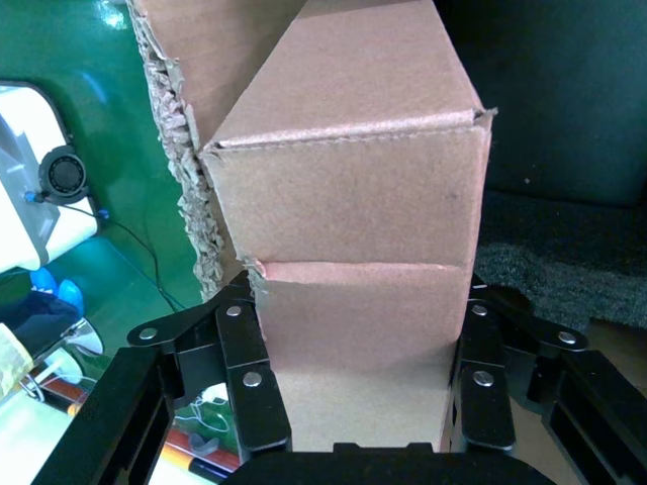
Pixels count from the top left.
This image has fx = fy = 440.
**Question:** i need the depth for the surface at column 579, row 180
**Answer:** ~35.3 cm

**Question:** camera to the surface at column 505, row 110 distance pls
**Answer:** ~34.8 cm

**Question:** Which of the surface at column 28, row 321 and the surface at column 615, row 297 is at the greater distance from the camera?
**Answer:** the surface at column 28, row 321

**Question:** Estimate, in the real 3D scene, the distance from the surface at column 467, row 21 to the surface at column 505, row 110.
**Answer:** ~7.4 cm

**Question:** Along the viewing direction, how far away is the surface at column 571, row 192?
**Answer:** ~36.1 cm

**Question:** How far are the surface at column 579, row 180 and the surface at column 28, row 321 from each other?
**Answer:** ~241.2 cm

